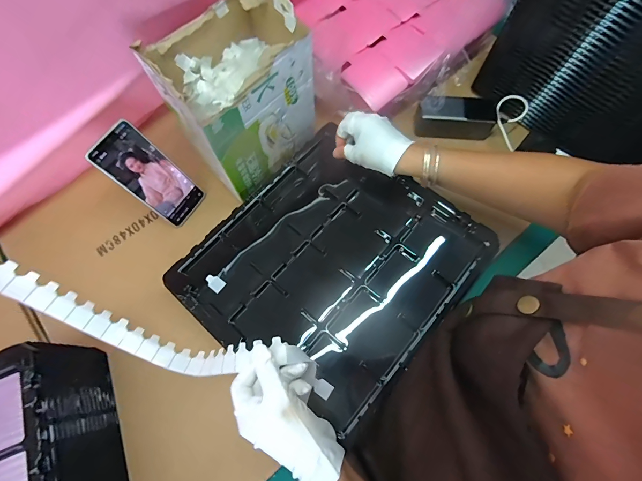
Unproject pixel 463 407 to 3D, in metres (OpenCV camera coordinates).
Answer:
(0.127, 0.148, 0.290)

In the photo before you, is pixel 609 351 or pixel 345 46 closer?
pixel 609 351

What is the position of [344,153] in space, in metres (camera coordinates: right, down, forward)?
(0.038, -0.139, 0.526)

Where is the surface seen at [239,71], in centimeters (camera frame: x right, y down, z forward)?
(-11.7, -24.5, 47.3)

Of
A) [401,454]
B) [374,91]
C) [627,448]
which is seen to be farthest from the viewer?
[374,91]

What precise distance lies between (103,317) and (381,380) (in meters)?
0.342

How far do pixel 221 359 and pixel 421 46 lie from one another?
0.591m

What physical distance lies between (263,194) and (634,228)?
44.6cm

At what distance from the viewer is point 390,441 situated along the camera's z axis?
0.336m

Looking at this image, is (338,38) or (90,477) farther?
(338,38)

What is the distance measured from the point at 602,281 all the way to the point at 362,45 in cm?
51.6

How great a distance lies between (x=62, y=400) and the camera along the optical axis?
0.379 m

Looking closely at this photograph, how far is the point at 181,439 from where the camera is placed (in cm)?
47.8

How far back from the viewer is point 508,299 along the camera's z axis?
29.8 centimetres

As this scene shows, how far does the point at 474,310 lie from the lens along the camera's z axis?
1.090 ft

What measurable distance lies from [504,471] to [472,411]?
1.98 inches

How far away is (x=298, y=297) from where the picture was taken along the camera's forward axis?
47.3 cm

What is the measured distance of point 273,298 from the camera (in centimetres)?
46.7

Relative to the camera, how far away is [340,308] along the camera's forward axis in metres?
0.459

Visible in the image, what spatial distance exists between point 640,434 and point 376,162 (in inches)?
15.23

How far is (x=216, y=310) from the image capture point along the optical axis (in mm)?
465

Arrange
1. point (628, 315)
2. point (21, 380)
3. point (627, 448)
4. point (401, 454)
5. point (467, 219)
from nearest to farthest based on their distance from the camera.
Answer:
1. point (627, 448)
2. point (628, 315)
3. point (401, 454)
4. point (21, 380)
5. point (467, 219)

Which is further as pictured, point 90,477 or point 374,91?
point 374,91
